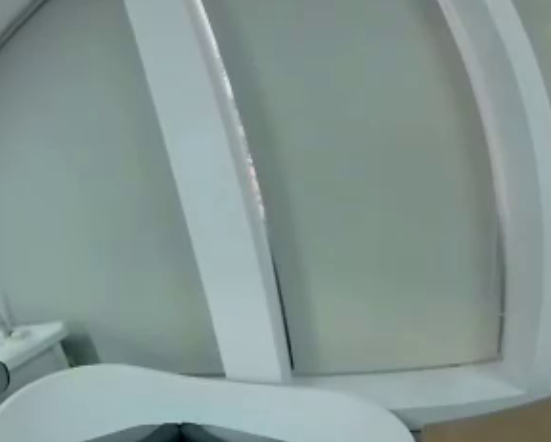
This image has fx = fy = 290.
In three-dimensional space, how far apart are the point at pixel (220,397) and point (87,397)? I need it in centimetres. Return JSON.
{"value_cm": 58.2}
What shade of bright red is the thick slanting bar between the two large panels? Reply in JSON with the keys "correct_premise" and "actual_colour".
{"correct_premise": false, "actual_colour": "white"}
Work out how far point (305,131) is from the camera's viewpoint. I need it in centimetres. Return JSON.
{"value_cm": 102.8}
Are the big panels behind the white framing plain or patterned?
Plain, with no clear pattern
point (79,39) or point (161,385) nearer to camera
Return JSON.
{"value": "point (161,385)"}
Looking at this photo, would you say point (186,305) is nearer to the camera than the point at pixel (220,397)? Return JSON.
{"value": false}
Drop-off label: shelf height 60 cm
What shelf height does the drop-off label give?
The label gives a shelf height of 60 cm.
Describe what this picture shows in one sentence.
A tilted, distorted wide-angle view shows pale grey-green panels in white framing, with a curved white object along the bottom and a patch of brown in the lower right corner.
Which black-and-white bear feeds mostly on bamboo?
The giant panda
